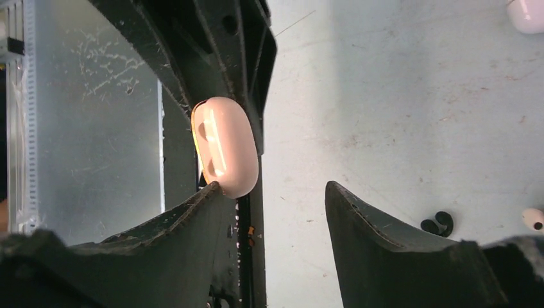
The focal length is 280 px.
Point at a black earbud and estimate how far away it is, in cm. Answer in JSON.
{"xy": [444, 219], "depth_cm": 24.0}
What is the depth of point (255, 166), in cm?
15.6
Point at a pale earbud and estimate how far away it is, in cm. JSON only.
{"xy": [531, 215], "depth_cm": 21.3}
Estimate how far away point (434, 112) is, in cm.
25.0
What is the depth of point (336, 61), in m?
0.290
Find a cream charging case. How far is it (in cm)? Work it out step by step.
Pixel: (220, 121)
Edge pixels: (213, 97), (238, 197)
Size in the image = sqrt((238 - 213)^2 + (197 - 97)^2) = 103 px
Physical size ≈ 5.6 cm
Distance from the camera = focal length * physical size / size in the image = 280 * 5.6 / 103 = 15.2 cm
